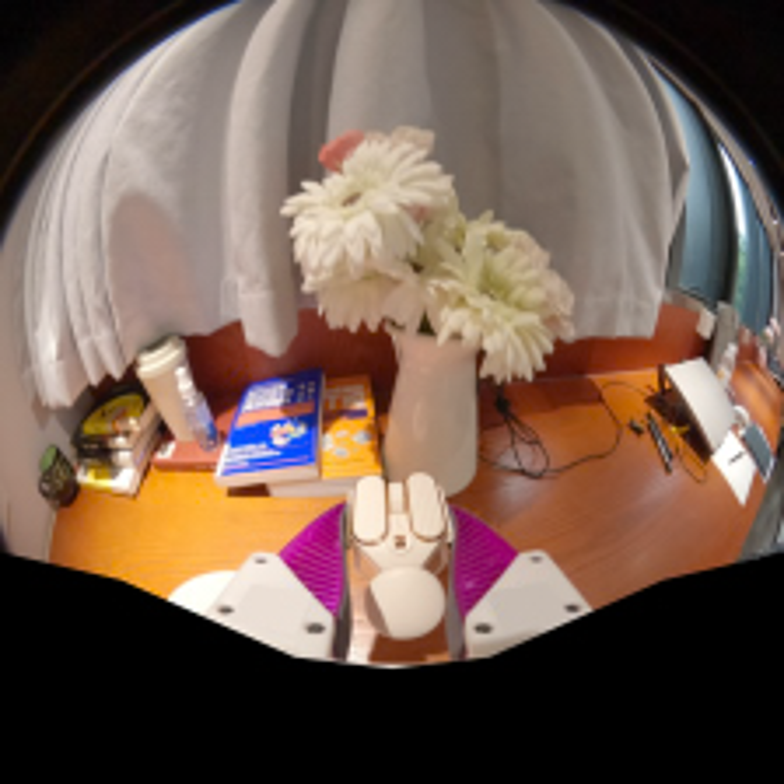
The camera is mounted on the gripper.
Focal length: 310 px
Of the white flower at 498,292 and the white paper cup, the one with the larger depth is the white paper cup.
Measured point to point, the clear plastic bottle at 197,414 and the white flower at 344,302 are 11.2 inches apart.
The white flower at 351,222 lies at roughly 6.3 inches from the camera.
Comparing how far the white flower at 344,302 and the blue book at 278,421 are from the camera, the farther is the blue book.
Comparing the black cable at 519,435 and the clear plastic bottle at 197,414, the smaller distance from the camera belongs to the clear plastic bottle.
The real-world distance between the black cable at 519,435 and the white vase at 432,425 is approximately 8.5 inches.
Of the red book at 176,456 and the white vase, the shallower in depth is the white vase.
